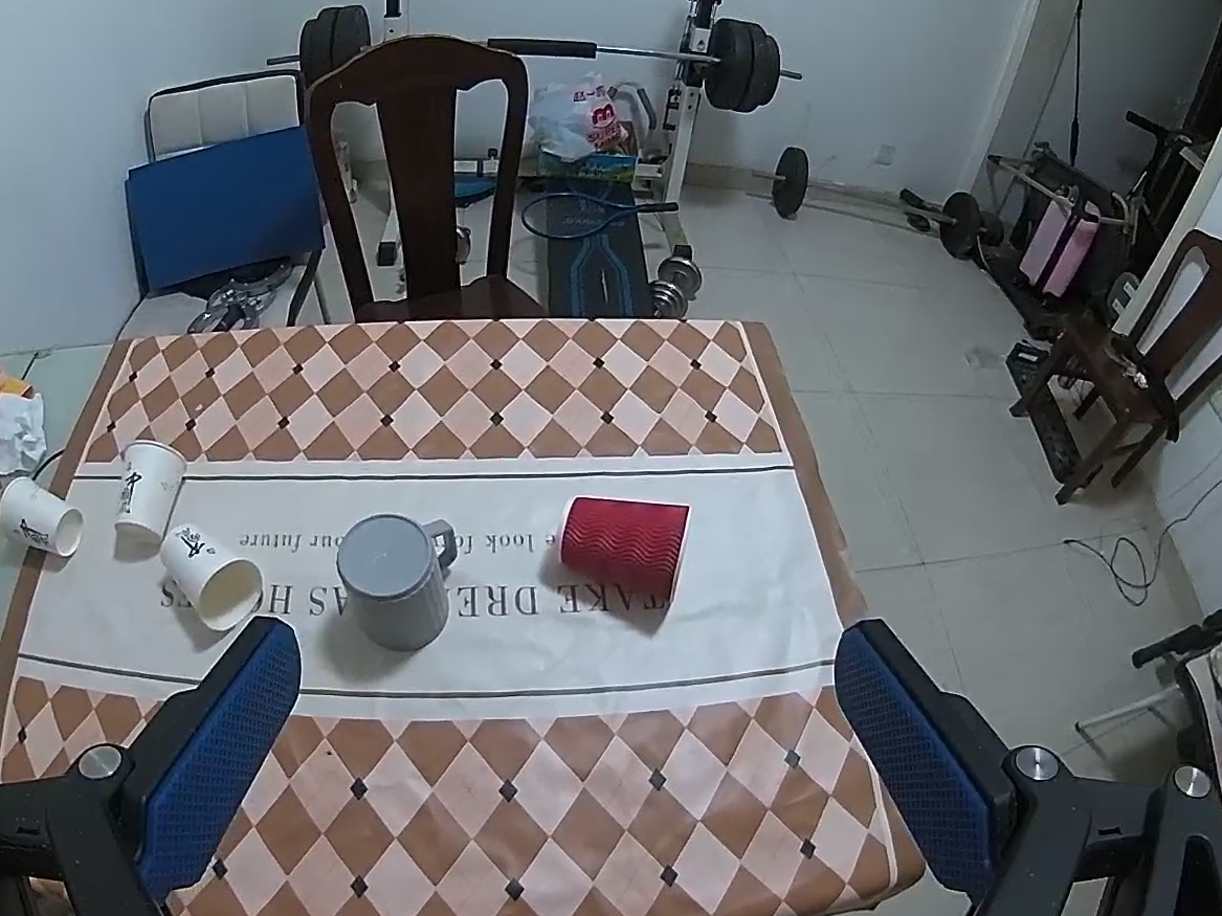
Picture the camera frozen in place: which way must the white paper cup at pixel (213, 576) move to reach the horizontal centre of the image?
(1) right
(2) left
Answer: 1
With the red ribbed paper cup at pixel (614, 542) as the reference, is the white paper cup at pixel (213, 576) to its left or right in the image?
(1) left
(2) right
Answer: 1
For grasp planning: is the width of the red ribbed paper cup at pixel (614, 542) more than 6 centimeters?
(1) No
(2) Yes
Answer: 2
